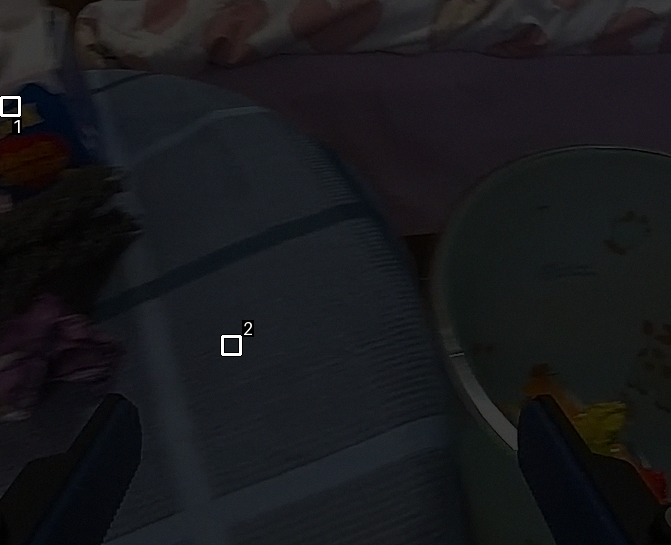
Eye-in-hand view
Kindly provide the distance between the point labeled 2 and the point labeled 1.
I get 173 millimeters.
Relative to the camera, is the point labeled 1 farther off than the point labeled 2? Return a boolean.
true
